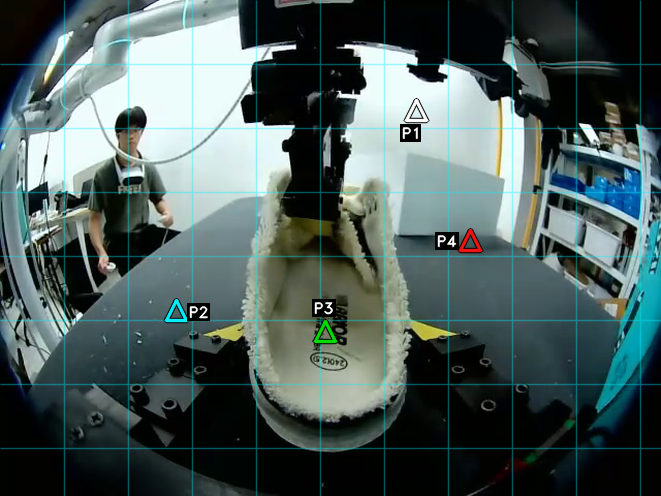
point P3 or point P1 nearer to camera point P3
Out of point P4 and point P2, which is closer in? point P2
